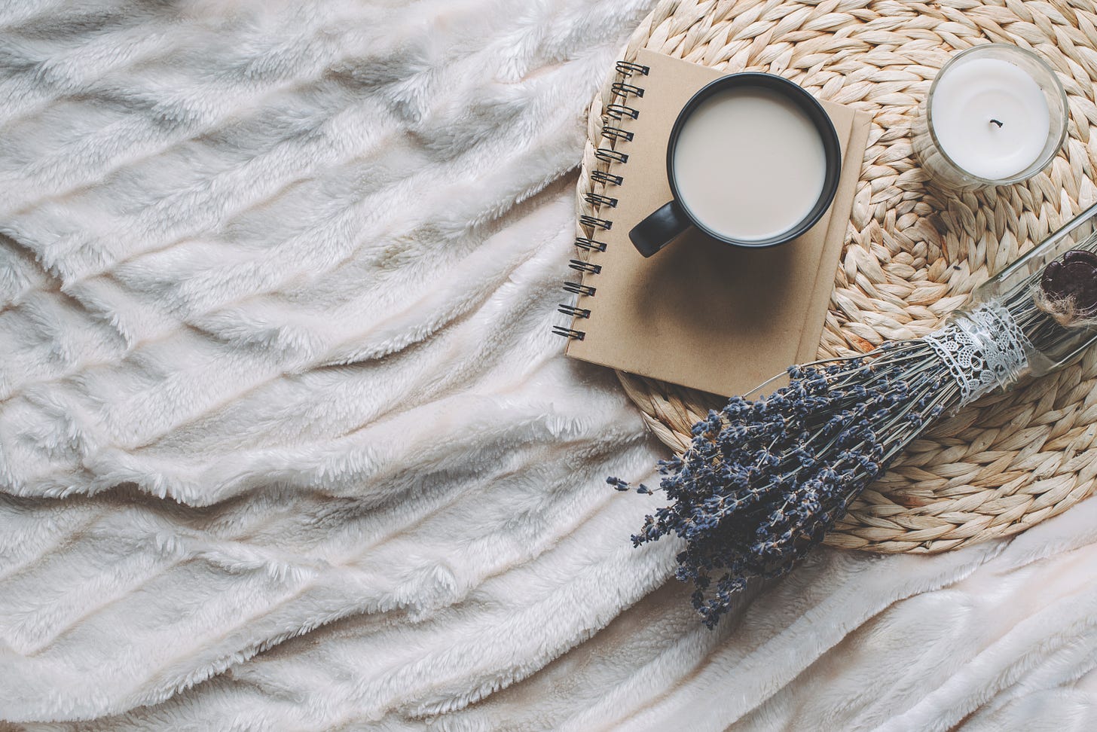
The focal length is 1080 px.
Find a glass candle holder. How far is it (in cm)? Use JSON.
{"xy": [991, 118], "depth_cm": 57.2}
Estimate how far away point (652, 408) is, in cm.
60.0
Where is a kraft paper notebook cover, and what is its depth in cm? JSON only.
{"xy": [700, 274], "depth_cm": 58.6}
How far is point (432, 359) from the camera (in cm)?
61.5
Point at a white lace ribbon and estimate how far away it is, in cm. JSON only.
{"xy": [982, 349], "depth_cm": 55.1}
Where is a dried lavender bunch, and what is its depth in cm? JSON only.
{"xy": [789, 466], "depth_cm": 54.5}
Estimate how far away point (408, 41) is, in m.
0.605
